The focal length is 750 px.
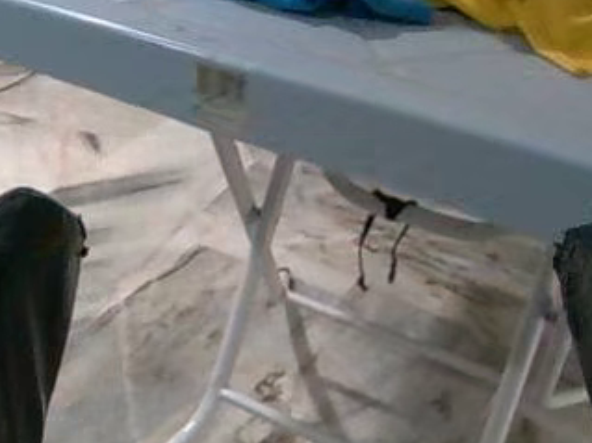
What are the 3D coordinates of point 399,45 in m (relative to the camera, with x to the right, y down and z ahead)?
(0.054, -0.092, 0.397)

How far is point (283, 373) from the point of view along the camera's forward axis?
45.99 inches

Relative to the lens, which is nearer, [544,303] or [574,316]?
[574,316]

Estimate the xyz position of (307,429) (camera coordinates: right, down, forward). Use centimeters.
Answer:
(1.2, 25.2, 91.4)

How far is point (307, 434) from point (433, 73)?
63.6 centimetres

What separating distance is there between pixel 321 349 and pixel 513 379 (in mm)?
454

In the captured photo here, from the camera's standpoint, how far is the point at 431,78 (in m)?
0.367

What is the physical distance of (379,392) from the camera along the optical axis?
1.154m

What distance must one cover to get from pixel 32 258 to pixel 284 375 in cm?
111.3

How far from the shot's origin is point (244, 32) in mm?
396

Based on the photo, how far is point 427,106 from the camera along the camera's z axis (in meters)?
0.343

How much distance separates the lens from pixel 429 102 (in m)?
0.346

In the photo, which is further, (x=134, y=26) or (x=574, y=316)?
(x=134, y=26)

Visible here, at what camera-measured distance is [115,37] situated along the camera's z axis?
15.39 inches

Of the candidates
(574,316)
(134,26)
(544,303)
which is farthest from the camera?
(544,303)

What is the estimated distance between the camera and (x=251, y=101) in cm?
36.8

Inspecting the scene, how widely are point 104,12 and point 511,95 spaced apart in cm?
21.8

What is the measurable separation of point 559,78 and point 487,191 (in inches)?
3.46

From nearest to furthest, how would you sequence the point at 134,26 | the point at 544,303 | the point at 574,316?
1. the point at 574,316
2. the point at 134,26
3. the point at 544,303

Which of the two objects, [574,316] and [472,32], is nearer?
[574,316]

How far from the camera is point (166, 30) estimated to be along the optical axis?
39.0 cm

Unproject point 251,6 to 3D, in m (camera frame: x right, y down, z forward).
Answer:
(-0.026, -0.123, 0.428)

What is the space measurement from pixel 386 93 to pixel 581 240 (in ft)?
0.840
